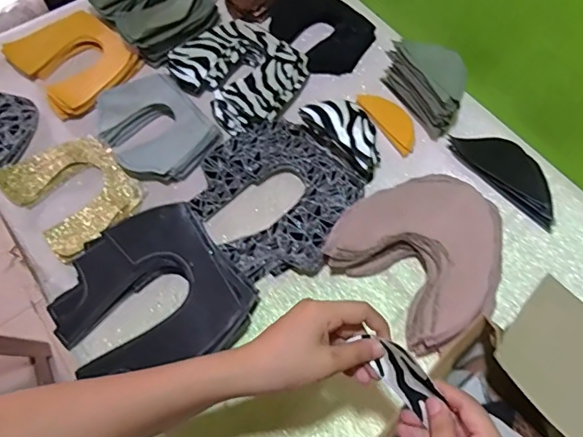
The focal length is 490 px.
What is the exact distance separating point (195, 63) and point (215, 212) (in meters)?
0.215

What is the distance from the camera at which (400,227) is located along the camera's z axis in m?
0.568

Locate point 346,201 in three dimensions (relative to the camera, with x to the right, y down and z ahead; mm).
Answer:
(69, -22, 597)

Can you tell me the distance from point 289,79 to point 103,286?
0.347m

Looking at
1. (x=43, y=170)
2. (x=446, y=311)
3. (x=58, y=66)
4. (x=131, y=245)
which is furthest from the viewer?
(x=58, y=66)

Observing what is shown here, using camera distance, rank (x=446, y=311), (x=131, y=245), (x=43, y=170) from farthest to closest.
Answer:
(x=43, y=170)
(x=131, y=245)
(x=446, y=311)

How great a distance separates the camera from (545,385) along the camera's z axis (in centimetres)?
57.1

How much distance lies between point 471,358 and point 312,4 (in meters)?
0.575

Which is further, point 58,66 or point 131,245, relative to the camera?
point 58,66

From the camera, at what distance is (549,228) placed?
0.601 metres

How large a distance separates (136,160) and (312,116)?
0.226 meters

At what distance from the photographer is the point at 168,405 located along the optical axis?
362 millimetres

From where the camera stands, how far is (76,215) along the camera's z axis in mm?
631

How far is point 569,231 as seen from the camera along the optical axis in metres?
0.599

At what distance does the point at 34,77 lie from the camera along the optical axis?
721 mm

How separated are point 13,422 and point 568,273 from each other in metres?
0.567

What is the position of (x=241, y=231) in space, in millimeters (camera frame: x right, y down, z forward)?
(-61, 15, 624)

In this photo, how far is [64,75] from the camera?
729 millimetres

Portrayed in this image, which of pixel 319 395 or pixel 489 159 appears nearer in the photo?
pixel 319 395

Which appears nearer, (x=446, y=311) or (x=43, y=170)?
(x=446, y=311)

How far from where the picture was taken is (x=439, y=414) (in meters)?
0.376

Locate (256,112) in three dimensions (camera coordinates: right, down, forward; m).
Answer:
(-0.045, -0.139, 0.636)

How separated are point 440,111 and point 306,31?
0.269 metres
